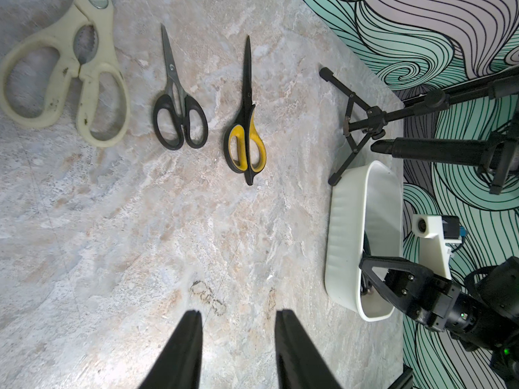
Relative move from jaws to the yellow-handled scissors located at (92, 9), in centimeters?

11.8 centimetres left, 12.7 centimetres up and 16.5 centimetres forward

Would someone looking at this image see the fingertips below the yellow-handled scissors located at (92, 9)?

yes

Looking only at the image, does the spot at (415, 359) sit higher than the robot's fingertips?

no

